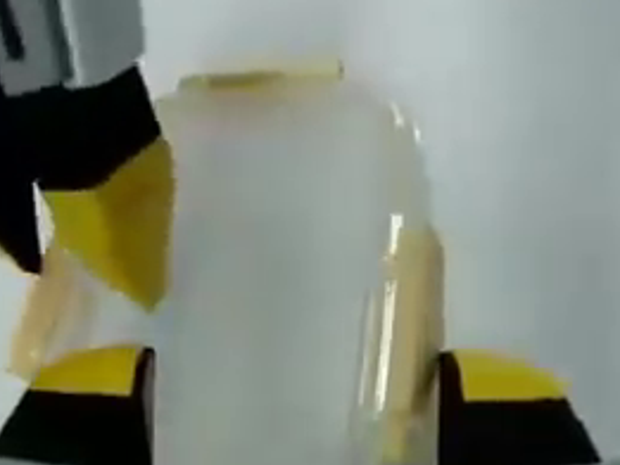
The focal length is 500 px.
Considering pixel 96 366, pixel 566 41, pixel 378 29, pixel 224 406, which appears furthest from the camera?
pixel 378 29

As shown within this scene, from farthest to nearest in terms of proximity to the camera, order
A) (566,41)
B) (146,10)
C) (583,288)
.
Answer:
1. (146,10)
2. (566,41)
3. (583,288)

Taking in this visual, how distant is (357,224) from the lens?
217mm

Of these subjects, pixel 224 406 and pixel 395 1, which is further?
pixel 395 1

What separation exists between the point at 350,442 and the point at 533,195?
12.5cm

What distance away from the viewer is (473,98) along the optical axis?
0.227 m

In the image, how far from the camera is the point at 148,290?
117 millimetres

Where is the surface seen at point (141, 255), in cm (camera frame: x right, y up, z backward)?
(-3.8, -0.6, -11.1)

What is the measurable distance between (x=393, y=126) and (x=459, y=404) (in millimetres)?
166

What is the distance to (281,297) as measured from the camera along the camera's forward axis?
0.213 meters

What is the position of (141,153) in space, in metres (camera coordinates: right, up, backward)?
(-0.036, 0.016, -0.101)

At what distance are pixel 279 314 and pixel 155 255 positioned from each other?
102 mm

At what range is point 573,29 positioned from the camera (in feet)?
0.741

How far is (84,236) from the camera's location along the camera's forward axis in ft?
0.335

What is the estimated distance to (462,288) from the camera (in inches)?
7.66

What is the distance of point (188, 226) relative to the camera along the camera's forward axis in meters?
0.241

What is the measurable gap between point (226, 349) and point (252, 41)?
0.180 m

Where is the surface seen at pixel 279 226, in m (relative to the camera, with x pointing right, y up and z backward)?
(-0.014, 0.003, -0.227)

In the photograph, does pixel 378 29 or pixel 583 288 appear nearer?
pixel 583 288

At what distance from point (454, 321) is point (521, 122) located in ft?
0.320

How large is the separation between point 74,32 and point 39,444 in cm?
6.8

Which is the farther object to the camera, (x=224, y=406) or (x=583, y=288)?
(x=224, y=406)

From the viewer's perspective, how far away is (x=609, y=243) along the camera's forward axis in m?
0.182
